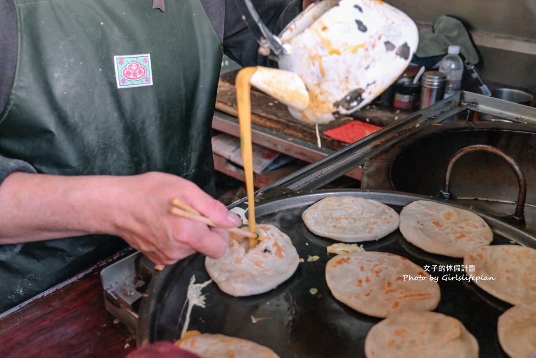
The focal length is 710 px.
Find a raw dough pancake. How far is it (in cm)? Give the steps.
Pixel: (380, 283)
Endpoints: (326, 273), (440, 295)
Size in the image = sqrt((440 - 326)^2 + (295 - 273)^2) = 116 px
True size ≈ 14.4 cm
Depth = focal length * true size / size in the image = 710 * 14.4 / 116 = 88.1 cm
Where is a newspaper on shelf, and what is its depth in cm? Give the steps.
Pixel: (259, 153)
Endpoints: (212, 143), (288, 162)
Size in the image = sqrt((288 - 212)^2 + (162 - 143)^2) = 78 px
True size ≈ 17.8 cm
Depth = focal length * true size / size in the image = 710 * 17.8 / 78 = 162.0 cm
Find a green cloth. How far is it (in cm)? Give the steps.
Pixel: (446, 39)
Endpoints: (418, 37), (472, 41)
Size in the image = sqrt((472 - 418)^2 + (41 - 37)^2) = 54 px
True size ≈ 12.3 cm
Depth = focal length * true size / size in the image = 710 * 12.3 / 54 = 161.7 cm
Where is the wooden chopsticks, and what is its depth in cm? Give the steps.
Pixel: (205, 220)
Endpoints: (172, 203), (258, 241)
Size in the image = sqrt((258 - 172)^2 + (241 - 203)^2) = 94 px
True size ≈ 10.5 cm
Depth = focal length * true size / size in the image = 710 * 10.5 / 94 = 79.3 cm
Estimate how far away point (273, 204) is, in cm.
98.5
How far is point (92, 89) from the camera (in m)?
0.938
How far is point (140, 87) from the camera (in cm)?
97.2
